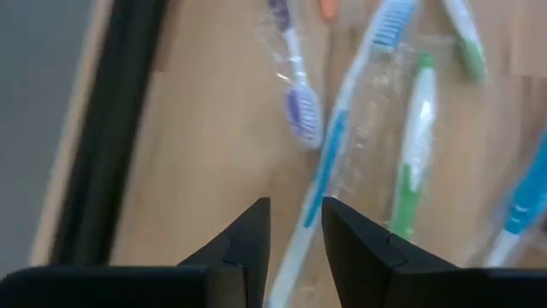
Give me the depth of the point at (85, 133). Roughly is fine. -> The camera is 14 centimeters from the point at (85, 133).
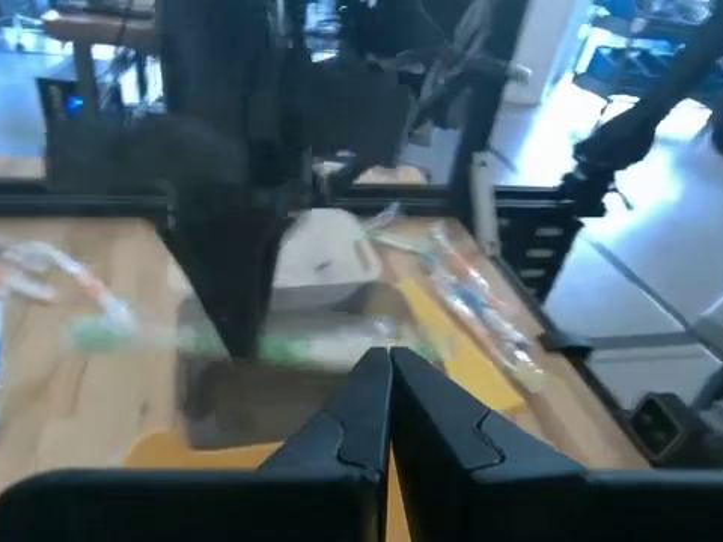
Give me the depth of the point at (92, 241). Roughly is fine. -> The camera is 59 centimeters from the point at (92, 241).
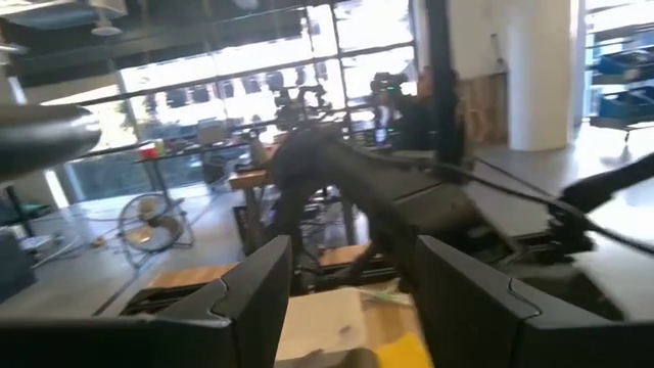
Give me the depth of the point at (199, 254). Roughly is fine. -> The camera is 322 centimeters from the point at (199, 254).
